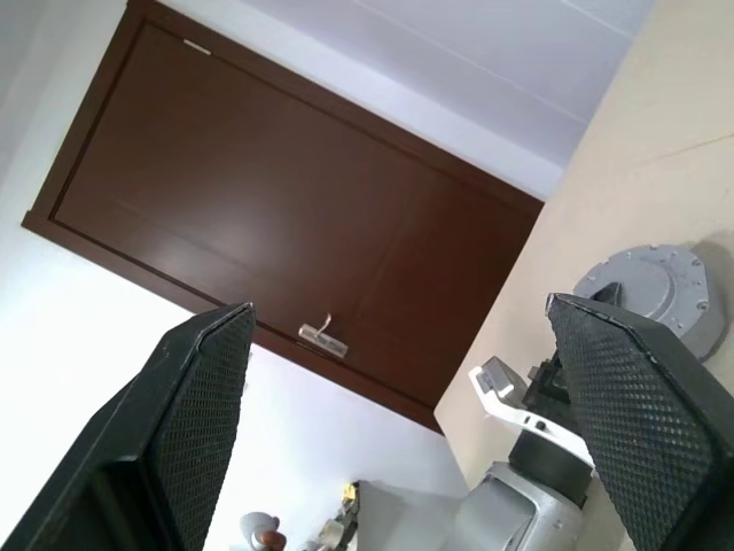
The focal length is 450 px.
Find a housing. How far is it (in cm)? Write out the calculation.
Location: (648, 288)
Endpoints: (608, 258), (723, 320)
Size in the image = √((723 − 608)² + (320 − 258)²) = 131 px
Physical size ≈ 8.8 cm
Depth = focal length × physical size / size in the image = 450 × 8.8 / 131 = 30.2 cm
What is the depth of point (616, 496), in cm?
7.7
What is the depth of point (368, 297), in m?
1.299
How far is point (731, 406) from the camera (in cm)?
6.0
